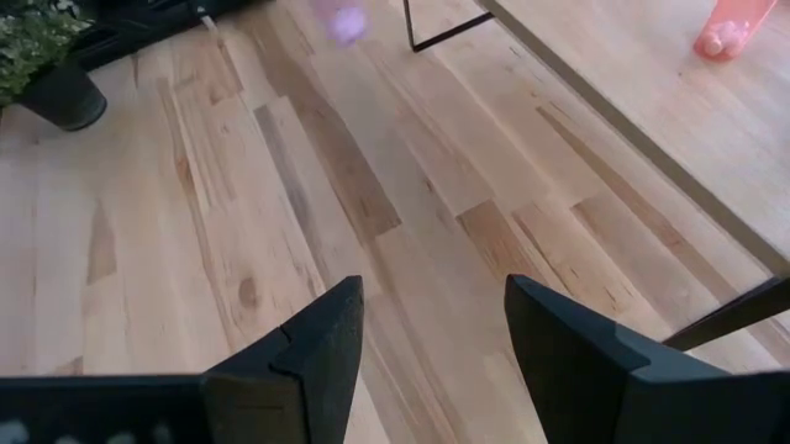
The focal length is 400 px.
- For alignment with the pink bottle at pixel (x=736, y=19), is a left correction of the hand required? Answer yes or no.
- no
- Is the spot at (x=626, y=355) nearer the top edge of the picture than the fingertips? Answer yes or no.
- no
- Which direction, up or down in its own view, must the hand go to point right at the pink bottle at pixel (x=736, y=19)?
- up
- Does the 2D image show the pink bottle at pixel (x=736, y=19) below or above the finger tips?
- above
